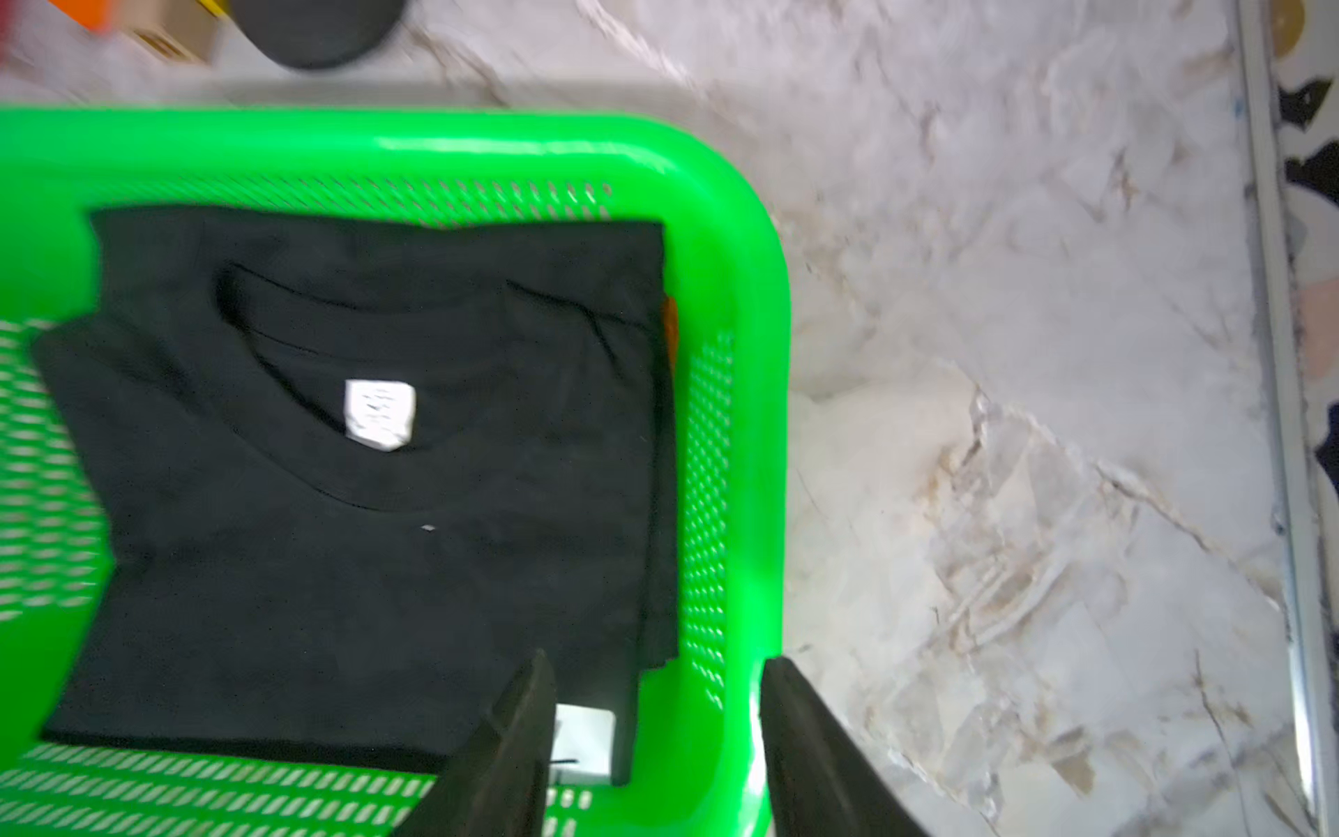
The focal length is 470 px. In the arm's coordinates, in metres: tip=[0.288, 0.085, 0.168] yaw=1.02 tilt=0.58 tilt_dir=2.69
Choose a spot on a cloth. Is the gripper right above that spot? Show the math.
Cloth: pixel (337, 588)
Spot straight below the gripper: (679, 562)
Gap right in the image: about -0.166 m
Gap up in the image: about -0.014 m
Image right, in the arm's axes = (cos(yaw), sin(yaw)) = (cos(1.02), sin(1.02)) = (0.523, 0.852)
Image up, in the arm's axes = (-sin(yaw), cos(yaw)) = (-0.852, 0.523)
Move = gap right * image right + gap up * image up = -0.166 * (0.523, 0.852) + (-0.014) * (-0.852, 0.523) = (-0.075, -0.149) m
Target = tip + move = (0.288, 0.085) + (-0.075, -0.149) = (0.213, -0.064) m
Distance to move = sqrt((-0.075)^2 + (-0.149)^2) = 0.167 m
Lined up (within 0.02 m)? 0.167 >= 0.02, so no
